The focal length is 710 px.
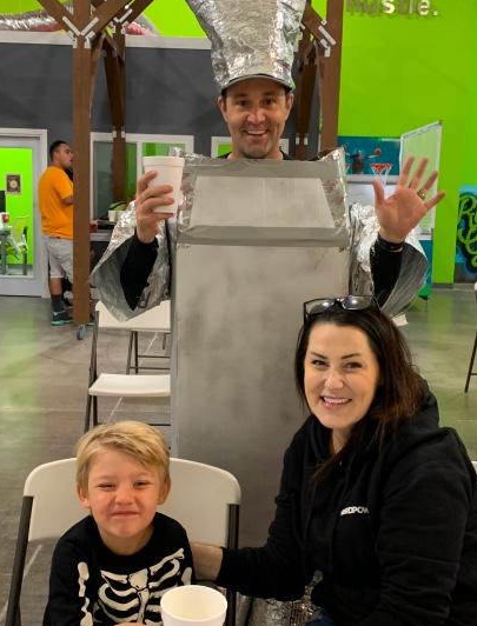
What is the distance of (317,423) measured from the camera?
158cm

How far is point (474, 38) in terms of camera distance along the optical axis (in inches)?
419

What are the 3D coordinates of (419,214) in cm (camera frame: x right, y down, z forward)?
(42, -23, 162)

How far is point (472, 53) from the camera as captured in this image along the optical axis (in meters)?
10.7

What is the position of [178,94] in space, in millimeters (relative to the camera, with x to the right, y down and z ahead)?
(-786, -2859, 9262)

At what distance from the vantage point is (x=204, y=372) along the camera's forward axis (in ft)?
6.14

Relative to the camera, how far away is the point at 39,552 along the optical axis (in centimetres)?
296

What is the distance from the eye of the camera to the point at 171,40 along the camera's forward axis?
917 centimetres

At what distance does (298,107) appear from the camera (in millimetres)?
9371

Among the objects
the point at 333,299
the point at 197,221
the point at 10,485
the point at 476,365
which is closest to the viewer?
the point at 333,299

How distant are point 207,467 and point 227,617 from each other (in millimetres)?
337

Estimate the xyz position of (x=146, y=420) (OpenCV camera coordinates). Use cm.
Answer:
(-59, 69, 457)

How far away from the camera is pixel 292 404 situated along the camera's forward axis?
190 centimetres

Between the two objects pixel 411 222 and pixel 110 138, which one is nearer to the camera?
pixel 411 222

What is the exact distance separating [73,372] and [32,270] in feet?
13.0

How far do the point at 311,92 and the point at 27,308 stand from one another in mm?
4427

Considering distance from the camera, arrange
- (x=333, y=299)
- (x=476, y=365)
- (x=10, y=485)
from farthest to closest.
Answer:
(x=476, y=365)
(x=10, y=485)
(x=333, y=299)

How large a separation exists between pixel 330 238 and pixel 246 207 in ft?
0.74

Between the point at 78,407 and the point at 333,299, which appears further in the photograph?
the point at 78,407

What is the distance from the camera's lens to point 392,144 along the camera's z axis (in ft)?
32.8

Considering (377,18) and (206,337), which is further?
(377,18)

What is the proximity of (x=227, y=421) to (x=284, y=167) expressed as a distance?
68 cm

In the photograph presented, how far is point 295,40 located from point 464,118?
902 cm
